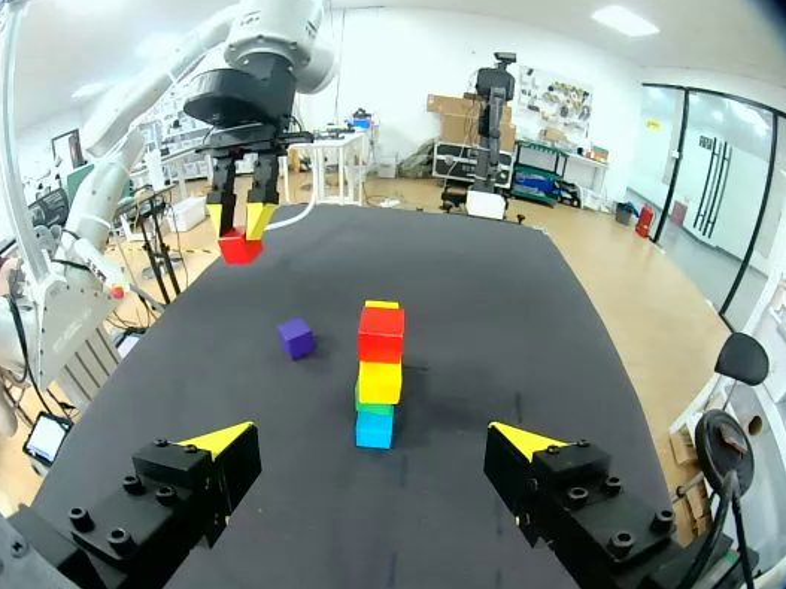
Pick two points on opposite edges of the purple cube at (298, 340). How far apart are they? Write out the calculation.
Real size ≈ 4.2 cm
Endpoints: (290, 320), (304, 355)
Apparent size = √((304 - 290)² + (355 - 320)²) = 38 px
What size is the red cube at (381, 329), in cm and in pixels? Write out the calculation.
Real size ≈ 3.9 cm
Endpoints: (379, 361), (383, 307)
Apparent size = √((383 - 379)² + (361 - 307)²) = 54 px
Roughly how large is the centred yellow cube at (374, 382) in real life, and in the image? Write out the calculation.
Real size ≈ 3.0 cm
Endpoints: (358, 382), (399, 384)
Apparent size = √((399 - 358)² + (384 - 382)²) = 41 px
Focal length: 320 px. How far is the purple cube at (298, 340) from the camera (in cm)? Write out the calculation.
Distance from the camera = focal length · real size / apparent size = 320 · 4.2 / 38 = 35.4 cm
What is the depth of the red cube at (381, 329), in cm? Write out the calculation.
Distance from the camera = focal length · real size / apparent size = 320 · 3.9 / 54 = 23.1 cm
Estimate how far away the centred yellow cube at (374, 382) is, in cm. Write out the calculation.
Distance from the camera = focal length · real size / apparent size = 320 · 3.0 / 41 = 23.4 cm
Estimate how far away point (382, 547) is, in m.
0.193
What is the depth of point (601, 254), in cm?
233.2
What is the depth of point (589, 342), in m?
0.381
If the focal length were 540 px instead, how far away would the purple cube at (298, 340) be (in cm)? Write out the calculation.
Distance from the camera = focal length · real size / apparent size = 540 · 4.2 / 38 = 59.7 cm
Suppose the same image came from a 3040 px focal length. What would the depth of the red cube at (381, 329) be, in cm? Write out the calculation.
Distance from the camera = focal length · real size / apparent size = 3040 · 3.9 / 54 = 219.6 cm
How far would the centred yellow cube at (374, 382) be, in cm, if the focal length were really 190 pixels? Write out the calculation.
Distance from the camera = focal length · real size / apparent size = 190 · 3.0 / 41 = 13.9 cm
